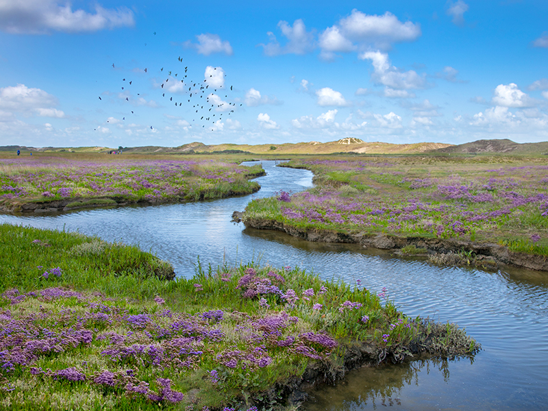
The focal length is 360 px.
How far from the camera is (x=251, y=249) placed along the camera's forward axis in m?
18.2

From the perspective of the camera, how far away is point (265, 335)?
290 inches

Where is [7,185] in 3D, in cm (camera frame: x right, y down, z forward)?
(-2414, -183, 3297)

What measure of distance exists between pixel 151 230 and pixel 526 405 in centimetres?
1957

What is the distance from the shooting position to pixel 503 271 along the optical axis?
14.8 meters

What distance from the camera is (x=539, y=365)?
26.8 ft

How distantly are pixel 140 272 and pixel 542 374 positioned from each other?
450 inches

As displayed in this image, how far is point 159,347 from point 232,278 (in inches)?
179

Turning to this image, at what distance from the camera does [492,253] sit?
16.2m

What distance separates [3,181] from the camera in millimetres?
33875

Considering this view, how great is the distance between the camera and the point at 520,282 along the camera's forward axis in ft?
44.8

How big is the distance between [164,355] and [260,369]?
5.74 ft

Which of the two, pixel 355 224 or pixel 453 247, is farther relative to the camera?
pixel 355 224

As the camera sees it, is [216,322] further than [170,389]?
Yes

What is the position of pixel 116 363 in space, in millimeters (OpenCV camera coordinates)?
(-2717, 2717, 6254)

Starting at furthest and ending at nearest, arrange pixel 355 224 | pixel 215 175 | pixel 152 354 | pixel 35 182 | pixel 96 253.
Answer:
pixel 215 175
pixel 35 182
pixel 355 224
pixel 96 253
pixel 152 354

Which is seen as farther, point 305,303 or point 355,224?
point 355,224

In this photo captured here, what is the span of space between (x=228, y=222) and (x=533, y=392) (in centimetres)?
1976

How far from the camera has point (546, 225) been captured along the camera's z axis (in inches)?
723

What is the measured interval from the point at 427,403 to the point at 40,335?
7.34 metres

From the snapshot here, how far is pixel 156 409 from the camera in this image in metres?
5.31

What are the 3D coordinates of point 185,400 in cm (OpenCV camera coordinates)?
(-135, 296, 553)

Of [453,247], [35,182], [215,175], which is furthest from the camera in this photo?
[215,175]
